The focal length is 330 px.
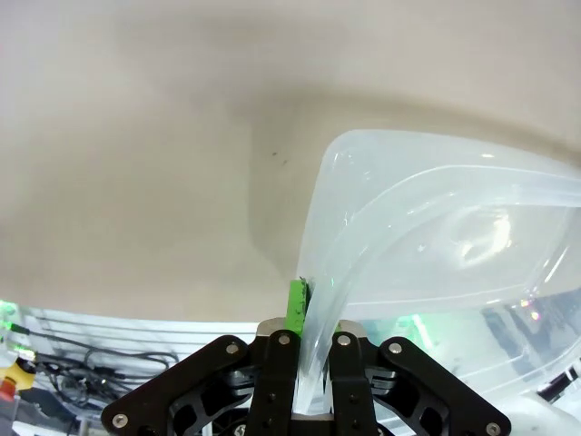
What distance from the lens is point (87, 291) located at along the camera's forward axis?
23.0cm

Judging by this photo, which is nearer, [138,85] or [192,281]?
[138,85]

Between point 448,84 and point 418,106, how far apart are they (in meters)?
0.027

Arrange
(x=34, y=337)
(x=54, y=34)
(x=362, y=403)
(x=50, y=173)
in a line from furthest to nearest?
1. (x=34, y=337)
2. (x=50, y=173)
3. (x=54, y=34)
4. (x=362, y=403)

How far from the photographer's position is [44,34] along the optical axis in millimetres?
121

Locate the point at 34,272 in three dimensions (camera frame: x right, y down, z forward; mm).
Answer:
(-211, 41, 210)

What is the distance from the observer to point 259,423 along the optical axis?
74 mm

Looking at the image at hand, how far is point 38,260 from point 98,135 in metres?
0.124

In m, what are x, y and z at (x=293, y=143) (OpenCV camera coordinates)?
(0.002, -0.047, 0.190)

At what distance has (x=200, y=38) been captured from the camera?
146 mm

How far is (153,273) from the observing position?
0.229 m

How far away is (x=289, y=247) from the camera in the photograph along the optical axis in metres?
0.235

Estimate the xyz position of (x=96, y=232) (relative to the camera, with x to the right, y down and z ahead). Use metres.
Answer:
(-0.135, 0.007, 0.201)

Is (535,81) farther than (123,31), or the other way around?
(535,81)

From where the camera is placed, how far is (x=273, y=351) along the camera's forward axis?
98 mm

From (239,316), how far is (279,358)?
18.4cm

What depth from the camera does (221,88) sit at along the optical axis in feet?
0.538

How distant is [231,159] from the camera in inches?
7.45

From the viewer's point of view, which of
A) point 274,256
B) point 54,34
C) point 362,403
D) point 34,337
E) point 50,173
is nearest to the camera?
point 362,403

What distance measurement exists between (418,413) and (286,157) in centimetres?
15.3

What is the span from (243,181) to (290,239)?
0.057m

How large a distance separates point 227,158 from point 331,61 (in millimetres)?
82

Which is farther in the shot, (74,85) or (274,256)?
(274,256)
